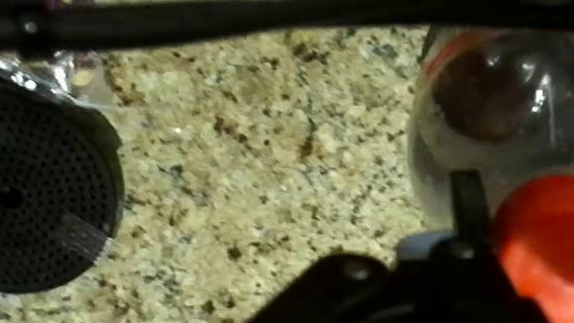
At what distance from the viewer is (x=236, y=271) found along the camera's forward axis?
488 millimetres

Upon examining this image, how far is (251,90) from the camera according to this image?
460mm

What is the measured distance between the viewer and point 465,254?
0.406 ft

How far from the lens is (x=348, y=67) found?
45.0 centimetres

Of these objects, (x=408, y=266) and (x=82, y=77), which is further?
(x=82, y=77)

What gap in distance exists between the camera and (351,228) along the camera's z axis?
474 mm

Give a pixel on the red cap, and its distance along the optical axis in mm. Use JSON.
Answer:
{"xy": [573, 268], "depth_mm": 132}

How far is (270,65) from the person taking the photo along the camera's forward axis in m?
0.456

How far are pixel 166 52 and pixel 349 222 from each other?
0.155 meters

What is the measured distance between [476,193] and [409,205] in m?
0.317

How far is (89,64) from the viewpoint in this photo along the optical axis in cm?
42.0

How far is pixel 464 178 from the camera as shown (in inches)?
6.34

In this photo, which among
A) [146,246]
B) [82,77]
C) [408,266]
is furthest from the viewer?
[146,246]

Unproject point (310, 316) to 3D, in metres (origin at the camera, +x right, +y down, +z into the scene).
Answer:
(0.004, 0.023, 0.110)

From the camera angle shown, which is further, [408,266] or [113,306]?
[113,306]

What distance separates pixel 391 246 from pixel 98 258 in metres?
0.177

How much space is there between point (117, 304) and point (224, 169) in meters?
0.114

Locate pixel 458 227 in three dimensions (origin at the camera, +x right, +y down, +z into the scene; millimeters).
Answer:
(34, 13, 140)
